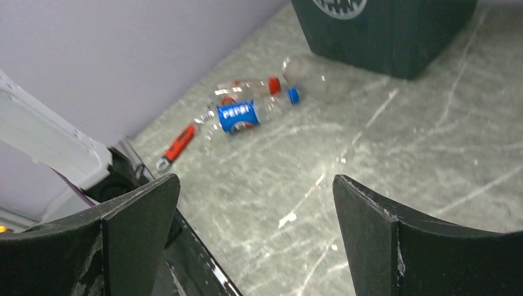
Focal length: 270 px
The sideways direction that takes the gripper toward the blue cap at (293, 95) is right.
In the camera's frame, moving the PEPSI-labelled bottle at (242, 115) to where the blue cap at (293, 95) is takes 103 millimetres to the right, 43 millimetres up and 7 millimetres forward.
